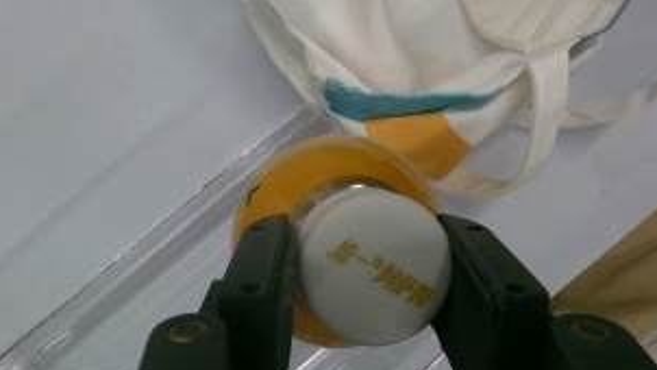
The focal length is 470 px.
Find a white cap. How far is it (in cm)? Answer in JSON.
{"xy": [377, 262], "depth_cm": 9.1}
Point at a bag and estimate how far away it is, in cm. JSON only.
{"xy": [434, 51], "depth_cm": 32.4}
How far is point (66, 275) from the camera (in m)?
0.314
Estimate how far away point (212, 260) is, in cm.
32.2
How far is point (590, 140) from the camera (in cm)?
33.9
